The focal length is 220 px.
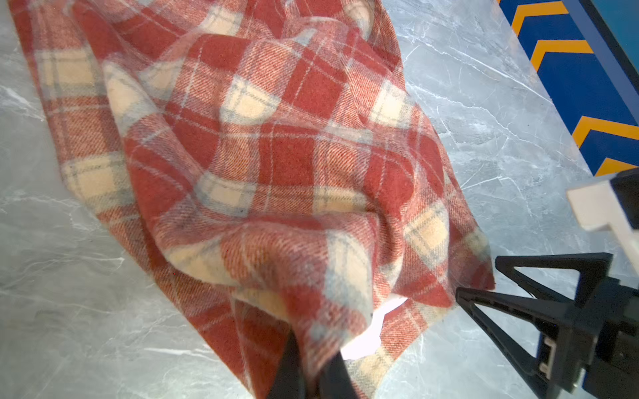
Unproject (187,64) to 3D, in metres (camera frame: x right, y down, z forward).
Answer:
(-0.107, -0.107, 0.194)

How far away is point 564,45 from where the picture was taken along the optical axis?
42.4 centimetres

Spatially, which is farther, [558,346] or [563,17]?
[563,17]

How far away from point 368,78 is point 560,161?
0.380 metres

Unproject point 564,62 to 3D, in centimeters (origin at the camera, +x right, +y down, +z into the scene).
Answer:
(48.8, -24.0, 42.9)

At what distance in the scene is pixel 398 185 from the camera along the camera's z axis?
18.7cm

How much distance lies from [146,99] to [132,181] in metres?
0.066

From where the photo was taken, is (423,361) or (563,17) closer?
(423,361)

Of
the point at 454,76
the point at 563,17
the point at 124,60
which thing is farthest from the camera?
the point at 563,17

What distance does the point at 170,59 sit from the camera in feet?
0.649

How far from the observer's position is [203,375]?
17.4cm

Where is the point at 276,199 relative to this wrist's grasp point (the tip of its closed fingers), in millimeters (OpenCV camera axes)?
(-29, -48, 93)

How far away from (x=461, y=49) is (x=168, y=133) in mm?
449

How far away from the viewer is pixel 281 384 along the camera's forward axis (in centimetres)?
6.0

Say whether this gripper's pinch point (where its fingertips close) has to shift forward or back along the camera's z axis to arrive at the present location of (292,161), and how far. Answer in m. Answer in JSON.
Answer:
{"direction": "forward", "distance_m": 0.093}

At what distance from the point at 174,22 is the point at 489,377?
0.467 m

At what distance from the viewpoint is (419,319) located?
208 millimetres

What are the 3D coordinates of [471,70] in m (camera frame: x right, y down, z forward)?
(0.261, -0.190, 0.364)

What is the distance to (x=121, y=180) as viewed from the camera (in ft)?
0.565

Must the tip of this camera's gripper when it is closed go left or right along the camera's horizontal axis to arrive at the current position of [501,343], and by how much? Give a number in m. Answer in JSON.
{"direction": "right", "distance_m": 0.153}

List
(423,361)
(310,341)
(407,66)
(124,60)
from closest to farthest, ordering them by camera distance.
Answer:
(310,341) → (124,60) → (423,361) → (407,66)

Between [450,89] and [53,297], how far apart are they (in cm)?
48.8

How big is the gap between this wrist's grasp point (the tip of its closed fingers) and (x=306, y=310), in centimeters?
2.0

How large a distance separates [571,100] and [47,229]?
0.780m

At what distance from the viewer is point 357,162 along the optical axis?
18.3 centimetres

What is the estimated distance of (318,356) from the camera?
69mm

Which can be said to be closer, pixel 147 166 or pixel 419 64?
pixel 147 166
